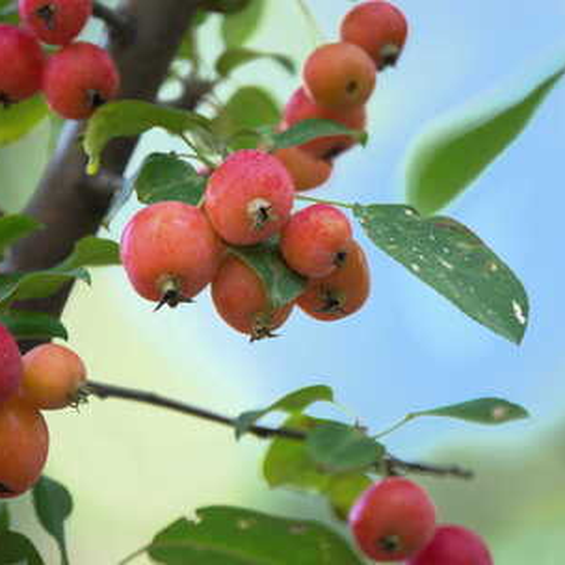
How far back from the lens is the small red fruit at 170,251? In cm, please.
43.1

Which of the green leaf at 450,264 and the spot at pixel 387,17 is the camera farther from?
spot at pixel 387,17

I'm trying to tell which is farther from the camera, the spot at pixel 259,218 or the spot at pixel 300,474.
spot at pixel 300,474

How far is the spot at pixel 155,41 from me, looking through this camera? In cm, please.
54.3

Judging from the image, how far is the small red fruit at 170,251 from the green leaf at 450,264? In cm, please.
7.0

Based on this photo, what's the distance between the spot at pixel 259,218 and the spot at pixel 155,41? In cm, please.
12.9

